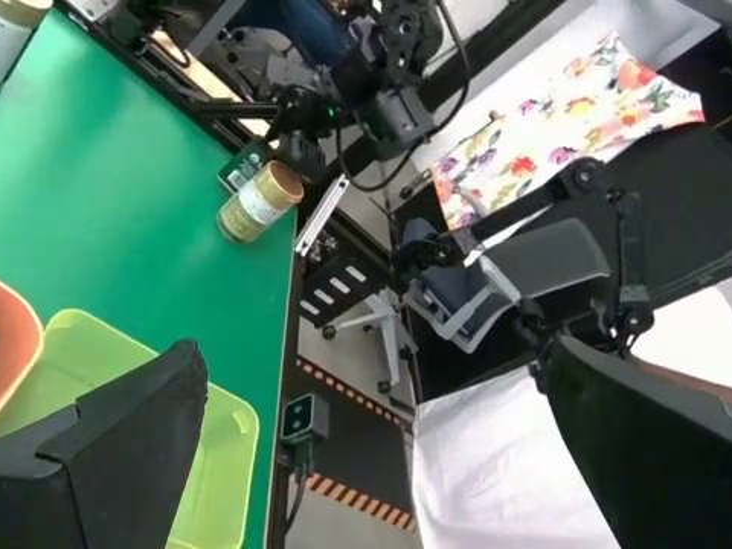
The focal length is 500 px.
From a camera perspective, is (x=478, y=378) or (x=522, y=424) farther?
(x=478, y=378)

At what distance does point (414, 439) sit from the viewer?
2.44 meters

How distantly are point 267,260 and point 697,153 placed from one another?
8.395ft

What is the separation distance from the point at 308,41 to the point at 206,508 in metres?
2.64

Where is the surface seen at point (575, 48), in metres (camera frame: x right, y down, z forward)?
(1.435, -1.559, 3.499)

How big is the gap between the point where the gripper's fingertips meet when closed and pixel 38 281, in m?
0.40

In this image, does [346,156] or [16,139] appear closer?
[16,139]

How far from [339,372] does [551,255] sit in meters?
1.09

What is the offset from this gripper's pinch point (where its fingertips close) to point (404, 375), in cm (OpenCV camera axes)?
(20.2, 53.0, 258.4)

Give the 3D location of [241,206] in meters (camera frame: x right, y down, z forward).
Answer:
(-0.157, -0.085, 0.612)

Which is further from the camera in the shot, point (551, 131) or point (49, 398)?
point (551, 131)

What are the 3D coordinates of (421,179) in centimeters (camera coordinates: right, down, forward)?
(42.6, -74.6, 392.2)

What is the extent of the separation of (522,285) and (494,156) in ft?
5.18

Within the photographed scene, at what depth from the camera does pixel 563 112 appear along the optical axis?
125.88 inches

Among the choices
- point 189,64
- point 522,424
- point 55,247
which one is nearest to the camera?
point 55,247

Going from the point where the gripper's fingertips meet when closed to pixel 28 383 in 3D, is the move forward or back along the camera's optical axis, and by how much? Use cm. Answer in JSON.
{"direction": "forward", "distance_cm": 23.5}

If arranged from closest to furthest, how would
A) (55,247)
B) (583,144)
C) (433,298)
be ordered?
(55,247) < (433,298) < (583,144)

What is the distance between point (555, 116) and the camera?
10.622ft

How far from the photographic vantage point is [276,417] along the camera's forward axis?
0.54m

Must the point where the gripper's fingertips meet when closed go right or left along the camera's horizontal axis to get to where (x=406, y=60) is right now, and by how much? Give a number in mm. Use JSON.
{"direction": "right", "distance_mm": 40}

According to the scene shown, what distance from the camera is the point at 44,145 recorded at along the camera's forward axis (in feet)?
1.58

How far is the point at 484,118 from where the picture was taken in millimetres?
3791

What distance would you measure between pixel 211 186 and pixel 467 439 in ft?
6.35

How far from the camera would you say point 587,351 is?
97 mm

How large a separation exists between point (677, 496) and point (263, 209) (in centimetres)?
57.0

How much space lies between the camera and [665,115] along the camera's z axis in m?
2.65

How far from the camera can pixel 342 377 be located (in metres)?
2.23
